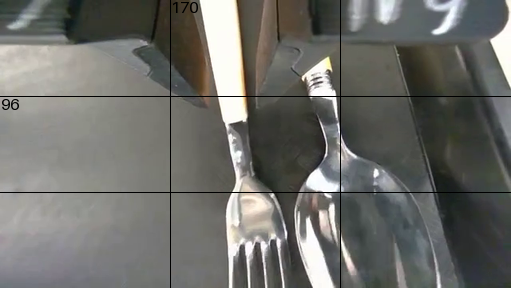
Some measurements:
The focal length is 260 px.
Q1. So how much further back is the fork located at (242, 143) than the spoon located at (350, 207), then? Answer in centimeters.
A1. 2 cm

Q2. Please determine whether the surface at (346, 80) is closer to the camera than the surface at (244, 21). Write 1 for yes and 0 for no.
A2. 1

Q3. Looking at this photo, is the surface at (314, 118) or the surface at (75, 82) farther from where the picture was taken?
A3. The surface at (75, 82)

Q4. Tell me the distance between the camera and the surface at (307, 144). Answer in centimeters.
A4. 11 cm

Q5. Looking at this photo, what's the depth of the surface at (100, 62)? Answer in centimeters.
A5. 16 cm

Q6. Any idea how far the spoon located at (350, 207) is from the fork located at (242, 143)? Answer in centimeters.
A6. 5 cm

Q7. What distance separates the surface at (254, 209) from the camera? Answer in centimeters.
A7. 11 cm

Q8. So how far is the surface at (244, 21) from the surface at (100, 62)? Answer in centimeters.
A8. 10 cm

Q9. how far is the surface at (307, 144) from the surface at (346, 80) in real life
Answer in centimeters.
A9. 3 cm

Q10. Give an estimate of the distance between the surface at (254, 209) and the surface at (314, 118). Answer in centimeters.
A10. 5 cm

